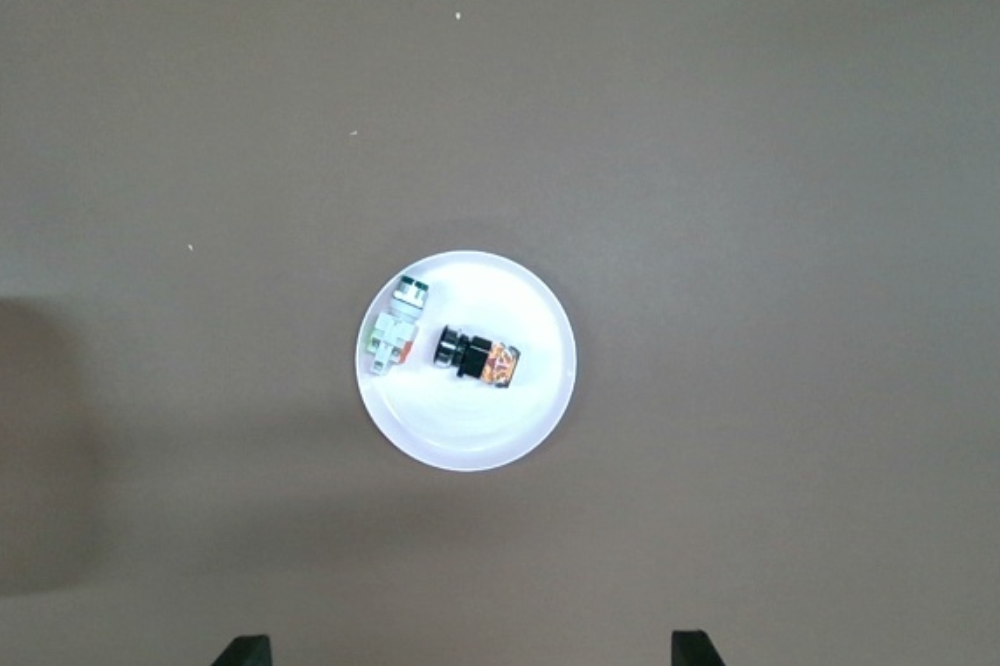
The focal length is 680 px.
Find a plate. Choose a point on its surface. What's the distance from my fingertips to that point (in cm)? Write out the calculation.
Where the fingertips would meet: pixel (471, 645), depth ≈ 16.4 cm
Plate: pixel (451, 422), depth ≈ 58.6 cm
Forward = object depth − fingertip depth = 58.6 − 16.4 = 42.2 cm
Right of the fingertips ≈ -4.5 cm
Down from the fingertips ≈ -4.0 cm
Total distance = √(forward² + right² + down²) = √(42.2² + (-4.5)² + (-4.0)²) = 42.6 cm
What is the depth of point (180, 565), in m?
0.594
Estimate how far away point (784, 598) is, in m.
0.615
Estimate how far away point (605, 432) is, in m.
0.593
